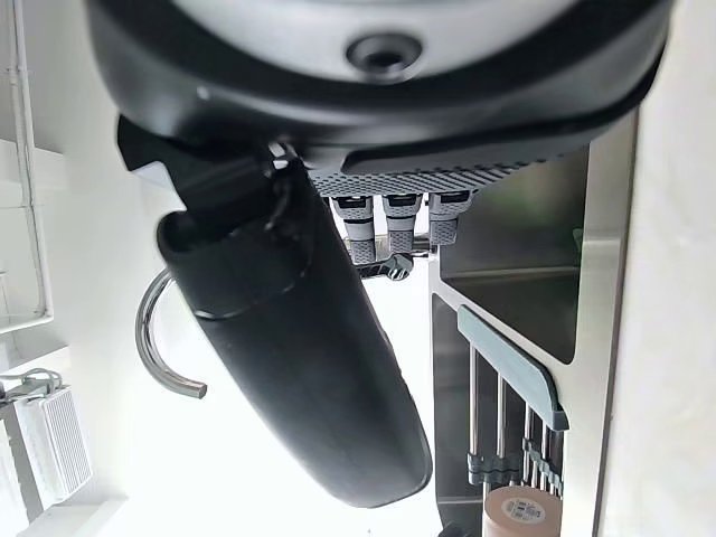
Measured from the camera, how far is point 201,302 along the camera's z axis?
6.2 centimetres

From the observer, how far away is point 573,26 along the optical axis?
0.04m

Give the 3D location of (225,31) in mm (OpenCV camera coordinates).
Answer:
(-16, -31, 42)

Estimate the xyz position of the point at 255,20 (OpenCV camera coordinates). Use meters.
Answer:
(-0.012, -0.032, 0.042)

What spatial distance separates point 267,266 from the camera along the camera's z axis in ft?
0.20

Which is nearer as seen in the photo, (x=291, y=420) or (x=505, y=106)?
(x=505, y=106)

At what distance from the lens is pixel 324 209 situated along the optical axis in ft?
0.22

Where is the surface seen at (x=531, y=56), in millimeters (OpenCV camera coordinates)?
(24, -30, 46)

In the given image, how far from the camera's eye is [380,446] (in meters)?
0.09

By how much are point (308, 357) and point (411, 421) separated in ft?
0.13

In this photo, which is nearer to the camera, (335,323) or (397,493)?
(335,323)

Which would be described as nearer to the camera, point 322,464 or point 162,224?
point 162,224

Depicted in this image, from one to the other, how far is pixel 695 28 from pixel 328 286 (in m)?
0.15

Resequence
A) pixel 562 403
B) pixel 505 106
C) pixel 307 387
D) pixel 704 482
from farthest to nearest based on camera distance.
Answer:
1. pixel 562 403
2. pixel 704 482
3. pixel 307 387
4. pixel 505 106

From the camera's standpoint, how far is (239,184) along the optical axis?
5.6cm

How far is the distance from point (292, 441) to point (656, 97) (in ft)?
0.57

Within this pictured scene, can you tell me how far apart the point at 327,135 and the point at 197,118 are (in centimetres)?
2.0

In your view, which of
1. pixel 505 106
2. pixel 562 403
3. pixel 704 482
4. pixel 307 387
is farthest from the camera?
pixel 562 403

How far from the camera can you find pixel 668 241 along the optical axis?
121mm

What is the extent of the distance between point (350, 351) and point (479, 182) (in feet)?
0.17

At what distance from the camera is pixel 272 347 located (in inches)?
2.66

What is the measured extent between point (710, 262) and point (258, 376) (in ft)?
0.46

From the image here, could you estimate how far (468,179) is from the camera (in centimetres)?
8.2
